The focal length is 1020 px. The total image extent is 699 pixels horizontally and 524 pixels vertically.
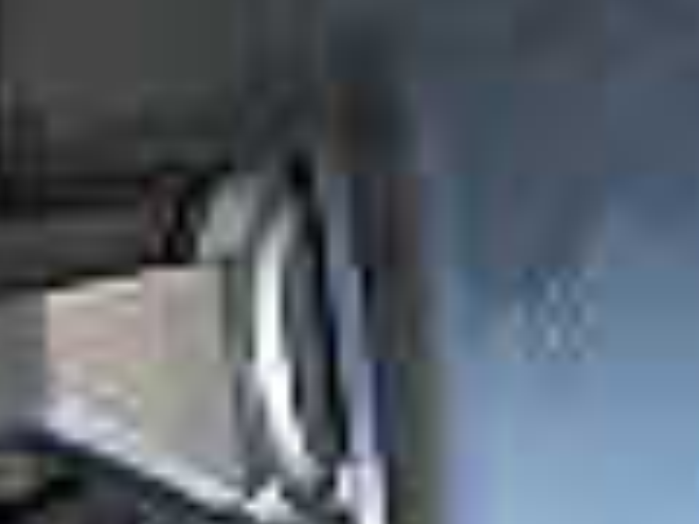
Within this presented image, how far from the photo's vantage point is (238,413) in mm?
323

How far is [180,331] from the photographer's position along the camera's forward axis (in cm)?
29.3

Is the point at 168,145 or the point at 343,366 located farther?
the point at 168,145

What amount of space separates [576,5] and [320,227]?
130mm

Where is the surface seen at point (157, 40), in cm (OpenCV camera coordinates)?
(-8.9, -10.3, 46.3)

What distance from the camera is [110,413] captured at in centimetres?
26.2

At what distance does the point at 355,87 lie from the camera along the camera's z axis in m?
0.41

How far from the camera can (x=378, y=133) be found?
40.1cm

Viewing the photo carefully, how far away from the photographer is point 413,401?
1.286 feet

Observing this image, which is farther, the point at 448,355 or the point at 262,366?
the point at 448,355

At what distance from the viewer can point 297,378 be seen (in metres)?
0.34

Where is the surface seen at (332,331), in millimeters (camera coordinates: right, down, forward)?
(-6, 25, 371)

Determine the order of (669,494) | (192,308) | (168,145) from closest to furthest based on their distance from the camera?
(192,308) → (669,494) → (168,145)

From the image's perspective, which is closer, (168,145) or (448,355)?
(448,355)

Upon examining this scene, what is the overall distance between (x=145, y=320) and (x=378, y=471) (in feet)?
0.46

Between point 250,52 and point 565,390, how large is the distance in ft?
0.66

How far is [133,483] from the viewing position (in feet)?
0.93

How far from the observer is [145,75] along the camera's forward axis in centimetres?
46.3

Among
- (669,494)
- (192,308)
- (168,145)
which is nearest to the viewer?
(192,308)

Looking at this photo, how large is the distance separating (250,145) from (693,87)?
0.19 meters

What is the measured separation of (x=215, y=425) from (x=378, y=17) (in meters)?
0.18

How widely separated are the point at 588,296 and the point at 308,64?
158 mm

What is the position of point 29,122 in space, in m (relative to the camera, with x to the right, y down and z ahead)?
(-0.152, -0.067, 0.477)
